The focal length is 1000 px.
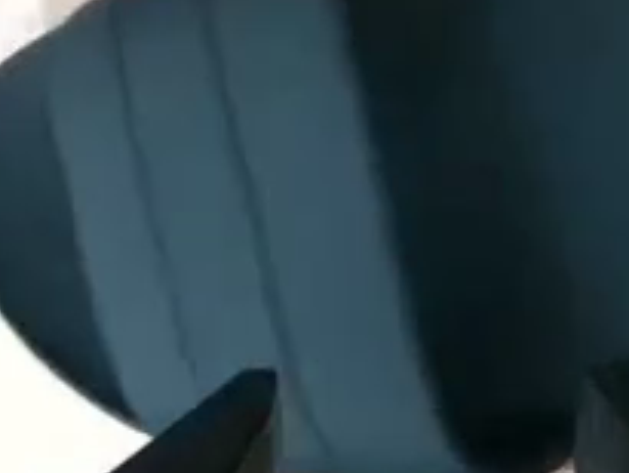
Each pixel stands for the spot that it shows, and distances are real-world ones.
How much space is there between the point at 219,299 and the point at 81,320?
0.061 m

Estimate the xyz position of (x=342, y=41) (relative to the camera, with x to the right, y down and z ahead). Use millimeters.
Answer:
(4, -26, 130)

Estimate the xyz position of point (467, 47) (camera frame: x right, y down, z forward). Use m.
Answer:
(0.023, -0.029, 0.151)

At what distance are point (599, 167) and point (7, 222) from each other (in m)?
0.121

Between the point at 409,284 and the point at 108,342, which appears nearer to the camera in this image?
the point at 409,284

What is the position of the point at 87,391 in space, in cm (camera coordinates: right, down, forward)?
(-4.8, 3.3, 21.0)

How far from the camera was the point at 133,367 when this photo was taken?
0.556 feet

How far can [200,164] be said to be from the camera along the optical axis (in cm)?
14.8

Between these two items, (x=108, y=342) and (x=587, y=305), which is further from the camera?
(x=108, y=342)

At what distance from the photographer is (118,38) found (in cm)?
15.8

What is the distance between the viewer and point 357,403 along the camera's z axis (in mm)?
140

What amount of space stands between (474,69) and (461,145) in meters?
0.012

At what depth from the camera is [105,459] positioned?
0.801ft

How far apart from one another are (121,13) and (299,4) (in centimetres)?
3.9

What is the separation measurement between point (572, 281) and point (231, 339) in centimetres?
5.2

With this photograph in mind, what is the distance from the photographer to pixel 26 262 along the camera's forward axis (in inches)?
8.14

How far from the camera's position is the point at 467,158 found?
0.149 m

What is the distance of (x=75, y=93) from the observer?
0.167m

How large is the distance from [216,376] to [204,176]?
32 mm

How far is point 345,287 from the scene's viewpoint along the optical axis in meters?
0.136

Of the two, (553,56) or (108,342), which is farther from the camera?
(108,342)
